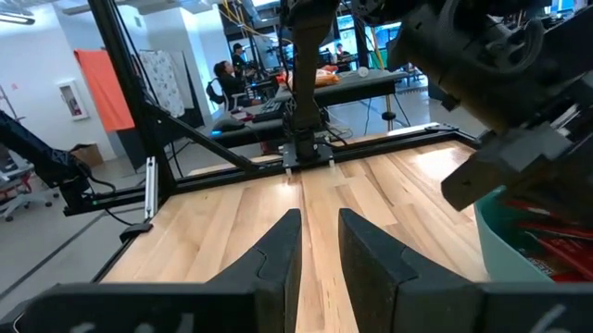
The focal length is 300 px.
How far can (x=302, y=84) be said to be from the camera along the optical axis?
612 mm

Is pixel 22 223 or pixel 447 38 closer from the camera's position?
pixel 447 38

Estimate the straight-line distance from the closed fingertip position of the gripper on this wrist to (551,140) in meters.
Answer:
0.158

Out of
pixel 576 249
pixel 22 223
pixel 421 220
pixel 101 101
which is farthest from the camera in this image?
pixel 101 101

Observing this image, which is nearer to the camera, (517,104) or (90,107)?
(517,104)

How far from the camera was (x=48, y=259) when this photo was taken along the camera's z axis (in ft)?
8.000

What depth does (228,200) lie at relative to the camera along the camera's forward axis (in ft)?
2.165

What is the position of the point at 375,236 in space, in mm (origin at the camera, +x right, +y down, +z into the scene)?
(22, 19, 81)

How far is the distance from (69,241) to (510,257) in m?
3.206

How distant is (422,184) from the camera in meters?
0.555

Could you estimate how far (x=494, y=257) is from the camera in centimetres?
29.4

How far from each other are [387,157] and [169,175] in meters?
0.538

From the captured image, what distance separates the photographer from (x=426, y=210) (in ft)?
1.555

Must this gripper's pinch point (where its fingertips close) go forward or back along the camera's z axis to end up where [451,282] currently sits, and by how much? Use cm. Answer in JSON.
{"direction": "back", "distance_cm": 5.1}

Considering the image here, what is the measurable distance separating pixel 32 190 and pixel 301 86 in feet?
16.170

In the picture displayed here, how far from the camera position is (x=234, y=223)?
1.829 feet

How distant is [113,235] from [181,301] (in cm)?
70.8

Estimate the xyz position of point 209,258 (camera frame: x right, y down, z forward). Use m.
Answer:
(-0.131, 0.140, 0.463)

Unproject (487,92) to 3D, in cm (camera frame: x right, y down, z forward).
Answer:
(13.2, -5.1, 20.3)

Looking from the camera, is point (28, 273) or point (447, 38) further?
point (28, 273)

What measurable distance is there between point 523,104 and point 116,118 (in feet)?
16.211

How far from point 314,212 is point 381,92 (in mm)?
668

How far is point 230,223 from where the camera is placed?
0.561 metres

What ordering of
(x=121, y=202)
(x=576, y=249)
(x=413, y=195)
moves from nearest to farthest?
1. (x=576, y=249)
2. (x=413, y=195)
3. (x=121, y=202)

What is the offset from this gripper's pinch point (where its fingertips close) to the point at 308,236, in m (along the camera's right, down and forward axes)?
(0.010, 0.088, 0.360)

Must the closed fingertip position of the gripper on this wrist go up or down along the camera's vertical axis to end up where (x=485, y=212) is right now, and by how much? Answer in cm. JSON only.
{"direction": "down", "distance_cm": 2.8}

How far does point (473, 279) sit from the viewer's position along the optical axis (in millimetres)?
328
